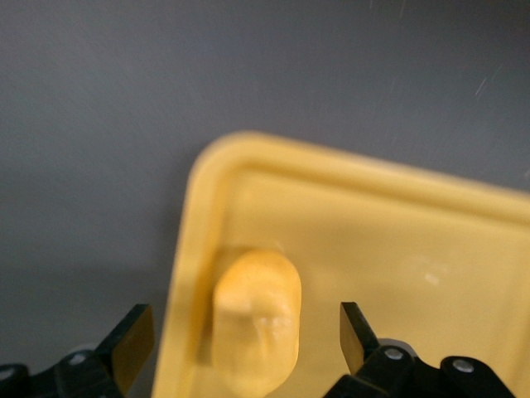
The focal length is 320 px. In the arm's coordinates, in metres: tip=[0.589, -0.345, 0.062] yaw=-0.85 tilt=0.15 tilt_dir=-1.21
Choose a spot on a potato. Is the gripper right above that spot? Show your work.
Potato: pixel (257, 320)
Where the gripper would land: (244, 307)
Gap right in the image ≈ 0.006 m
Gap up in the image ≈ -0.007 m
Image right, in the arm's axes = (cos(yaw), sin(yaw)) = (cos(-0.85), sin(-0.85)) = (0.660, -0.751)
Image up, in the arm's axes = (-sin(yaw), cos(yaw)) = (0.751, 0.660)
Move = gap right × image right + gap up × image up = 0.006 × (0.660, -0.751) + (-0.007) × (0.751, 0.660) = (-0.001, -0.009) m
New position = tip + move = (0.589, -0.345) + (-0.001, -0.009) = (0.588, -0.354) m
Length of the move = √((-0.001)² + (-0.009)²) = 0.009 m
Lined up (within 0.02 m)? 0.009 < 0.02, so yes
